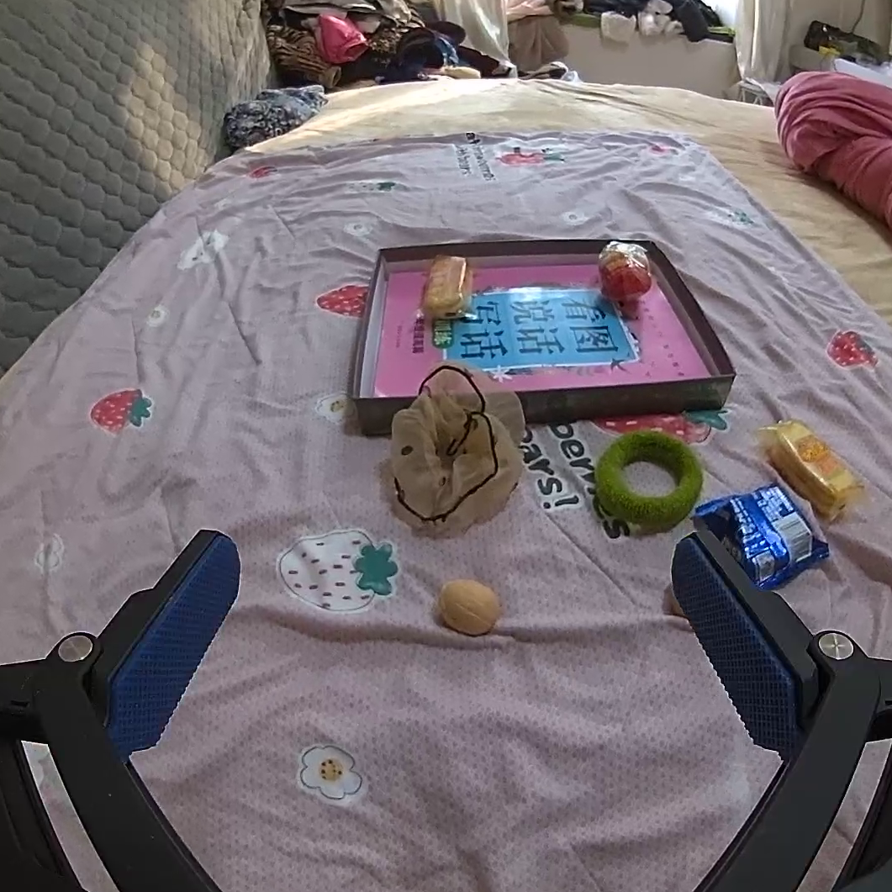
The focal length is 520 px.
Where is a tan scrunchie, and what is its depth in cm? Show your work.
Location: (456, 460)
Edge pixels: (453, 535), (460, 372)
Span in pixels = √((460 − 453)² + (535 − 372)²) = 163 px
Physical span ≈ 10.8 cm
Depth = focal length × physical span / span in pixels = 520 × 10.8 / 163 = 34.5 cm
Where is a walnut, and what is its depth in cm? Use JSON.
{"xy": [468, 606], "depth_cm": 26.1}
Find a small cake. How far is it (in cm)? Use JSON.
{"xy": [447, 282], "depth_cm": 48.9}
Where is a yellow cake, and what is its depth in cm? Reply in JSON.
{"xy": [810, 469], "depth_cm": 29.9}
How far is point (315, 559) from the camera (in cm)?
30.4
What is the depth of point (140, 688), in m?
0.063
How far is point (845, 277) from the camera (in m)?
0.547
